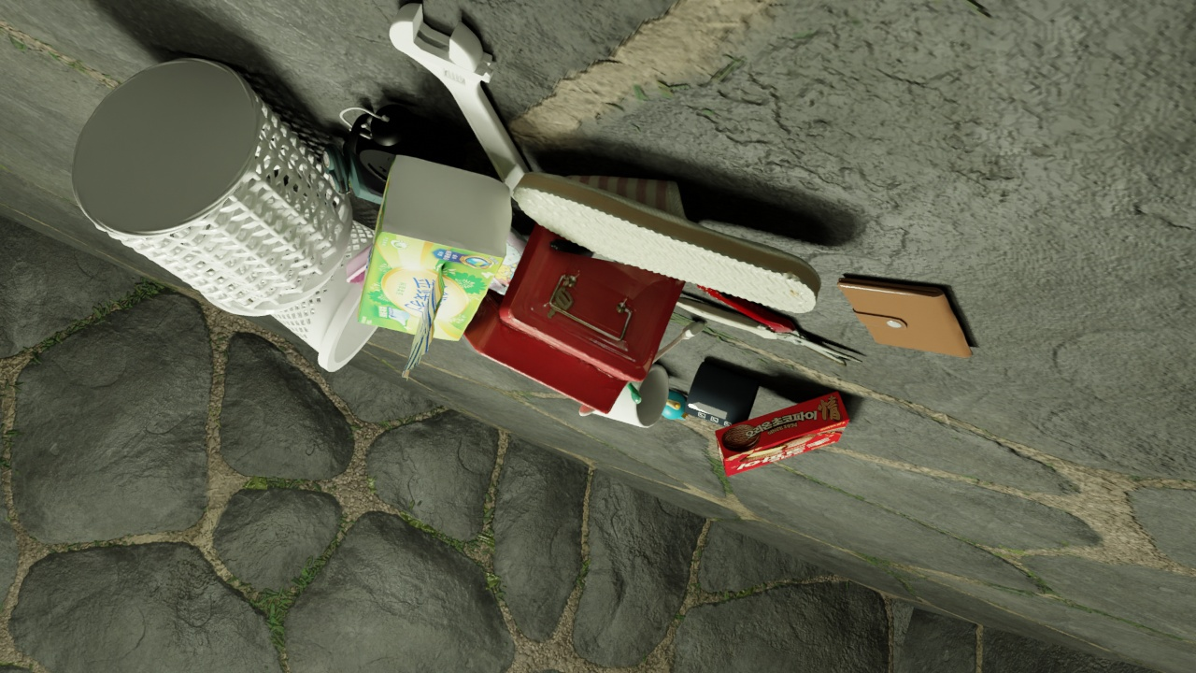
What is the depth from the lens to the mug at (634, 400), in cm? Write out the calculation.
Edge pixels: (598, 415), (660, 365)
Physical span parallel to the image plane ≈ 11.7 cm
Span in the image = sqrt((660 - 598)^2 + (415 - 365)^2) = 80 px
Focal length ≈ 860 px
Distance = focal length * physical span / span in the image = 860 * 11.7 / 80 = 125.8 cm
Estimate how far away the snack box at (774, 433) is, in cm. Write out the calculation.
Edge pixels: (721, 454), (847, 413)
Physical span parallel to the image plane ≈ 16.5 cm
Span in the image = sqrt((847 - 721)^2 + (454 - 413)^2) = 133 px
Distance = focal length * physical span / span in the image = 860 * 16.5 / 133 = 106.7 cm
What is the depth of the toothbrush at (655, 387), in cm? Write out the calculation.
Edge pixels: (581, 416), (705, 322)
Physical span parallel to the image plane ≈ 16.8 cm
Span in the image = sqrt((705 - 581)^2 + (416 - 322)^2) = 156 px
Distance = focal length * physical span / span in the image = 860 * 16.8 / 156 = 92.6 cm
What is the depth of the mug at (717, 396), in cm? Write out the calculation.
Edge pixels: (691, 384), (752, 408)
Physical span parallel to the image plane ≈ 8.5 cm
Span in the image = sqrt((752 - 691)^2 + (408 - 384)^2) = 66 px
Distance = focal length * physical span / span in the image = 860 * 8.5 / 66 = 110.8 cm
